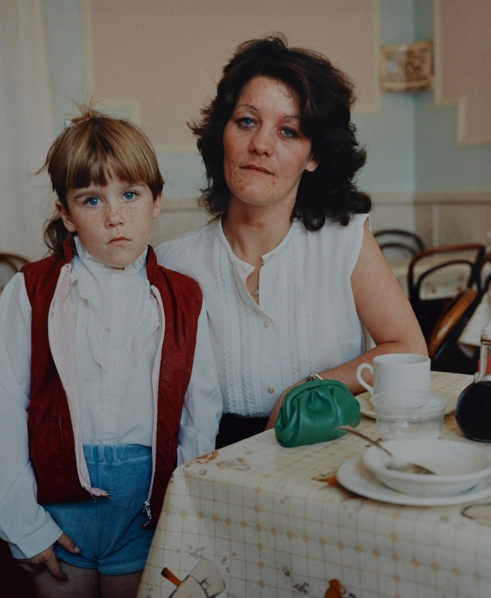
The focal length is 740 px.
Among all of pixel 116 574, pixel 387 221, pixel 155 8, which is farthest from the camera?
pixel 387 221

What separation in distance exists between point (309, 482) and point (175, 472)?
8.8 inches

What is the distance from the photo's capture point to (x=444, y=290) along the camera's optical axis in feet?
15.0

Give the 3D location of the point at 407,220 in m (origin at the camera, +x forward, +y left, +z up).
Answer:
(6.31, -1.39, 0.67)

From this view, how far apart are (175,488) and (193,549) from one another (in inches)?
3.7

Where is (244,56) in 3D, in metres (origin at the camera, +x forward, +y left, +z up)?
(1.81, 0.00, 0.60)

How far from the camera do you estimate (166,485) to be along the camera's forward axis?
58.2 inches

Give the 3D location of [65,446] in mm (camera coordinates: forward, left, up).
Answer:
(1421, 346, -284)

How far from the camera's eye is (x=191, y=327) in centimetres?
154

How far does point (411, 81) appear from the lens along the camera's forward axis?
5.97 meters

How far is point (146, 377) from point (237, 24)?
4614 millimetres

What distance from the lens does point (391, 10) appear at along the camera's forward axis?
6.00 m

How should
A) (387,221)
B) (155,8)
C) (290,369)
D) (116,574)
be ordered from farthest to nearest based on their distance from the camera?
(387,221), (155,8), (290,369), (116,574)

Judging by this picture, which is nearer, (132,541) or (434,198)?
(132,541)

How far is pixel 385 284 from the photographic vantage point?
5.81ft

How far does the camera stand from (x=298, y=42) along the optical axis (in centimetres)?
564

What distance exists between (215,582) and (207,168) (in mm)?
1210

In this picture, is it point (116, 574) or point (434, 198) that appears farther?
point (434, 198)

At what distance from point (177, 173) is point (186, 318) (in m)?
4.03

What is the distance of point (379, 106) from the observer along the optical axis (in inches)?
239

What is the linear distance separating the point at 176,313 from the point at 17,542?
0.54 m

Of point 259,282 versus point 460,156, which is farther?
point 460,156

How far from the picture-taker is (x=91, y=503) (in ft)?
4.85
